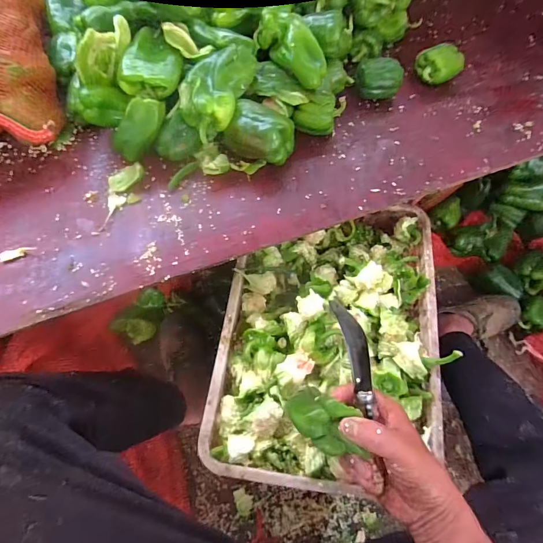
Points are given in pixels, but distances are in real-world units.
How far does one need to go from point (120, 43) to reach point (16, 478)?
641 mm

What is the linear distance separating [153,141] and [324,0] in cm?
43.4

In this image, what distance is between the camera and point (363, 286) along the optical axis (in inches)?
24.02

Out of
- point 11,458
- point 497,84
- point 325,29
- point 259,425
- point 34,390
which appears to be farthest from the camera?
point 497,84

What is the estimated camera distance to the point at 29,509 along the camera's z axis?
1.145 ft

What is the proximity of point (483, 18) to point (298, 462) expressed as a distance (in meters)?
1.09

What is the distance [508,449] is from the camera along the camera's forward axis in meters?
0.51

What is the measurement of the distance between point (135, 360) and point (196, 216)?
43.7 cm

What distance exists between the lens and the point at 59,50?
2.276 ft

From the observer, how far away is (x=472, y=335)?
2.674 ft

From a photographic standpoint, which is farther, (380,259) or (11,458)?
(380,259)

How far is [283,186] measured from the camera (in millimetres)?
652

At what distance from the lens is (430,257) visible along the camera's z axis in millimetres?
681

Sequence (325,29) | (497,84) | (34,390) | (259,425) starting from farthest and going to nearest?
1. (497,84)
2. (325,29)
3. (259,425)
4. (34,390)

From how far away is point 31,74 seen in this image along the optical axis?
58.7 centimetres

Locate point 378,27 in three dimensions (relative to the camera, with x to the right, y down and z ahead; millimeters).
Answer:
(236, -539, 805)

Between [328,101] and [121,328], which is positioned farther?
[121,328]

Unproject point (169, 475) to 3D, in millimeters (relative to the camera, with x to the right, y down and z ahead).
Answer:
(-207, 413, 739)

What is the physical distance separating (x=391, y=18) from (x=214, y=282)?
2.356 ft

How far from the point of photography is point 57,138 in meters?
0.68

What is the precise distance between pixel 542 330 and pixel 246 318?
715mm

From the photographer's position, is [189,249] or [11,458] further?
[189,249]

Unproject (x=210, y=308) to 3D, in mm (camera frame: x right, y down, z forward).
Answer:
(-147, 90, 881)
